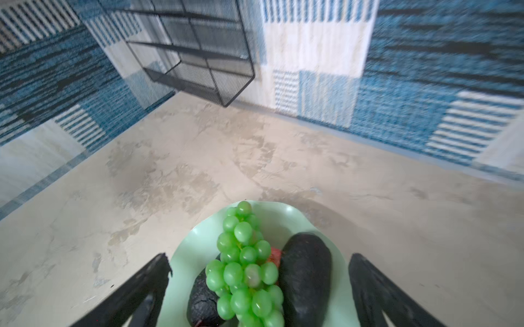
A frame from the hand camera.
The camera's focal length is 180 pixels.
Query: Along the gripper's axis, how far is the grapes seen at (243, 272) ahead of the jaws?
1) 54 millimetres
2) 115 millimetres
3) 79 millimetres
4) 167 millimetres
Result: 1) 54 millimetres
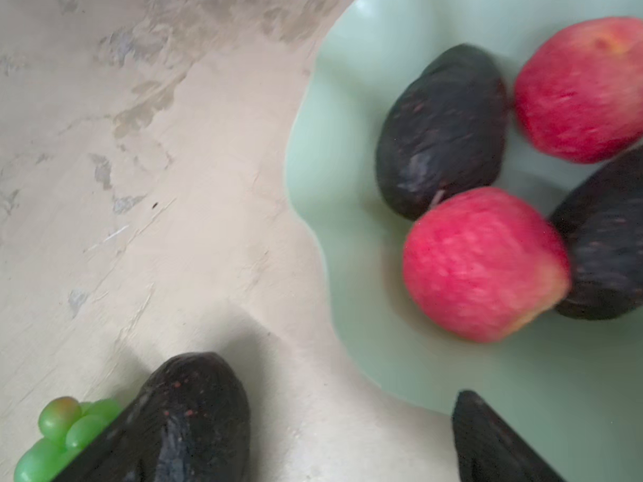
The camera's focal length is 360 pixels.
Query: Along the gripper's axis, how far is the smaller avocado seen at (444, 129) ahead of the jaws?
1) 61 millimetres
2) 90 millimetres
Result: 2) 90 millimetres
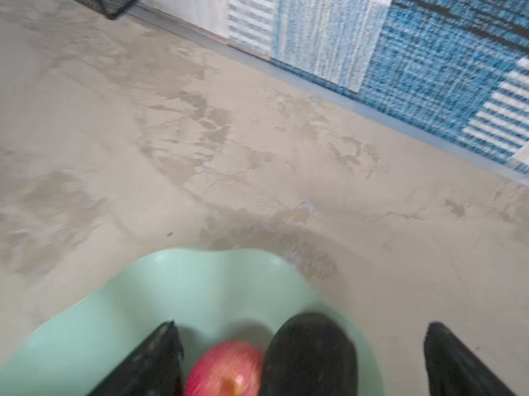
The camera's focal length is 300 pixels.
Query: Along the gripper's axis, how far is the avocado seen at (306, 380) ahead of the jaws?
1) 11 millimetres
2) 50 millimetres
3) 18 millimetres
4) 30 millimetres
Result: 4) 30 millimetres
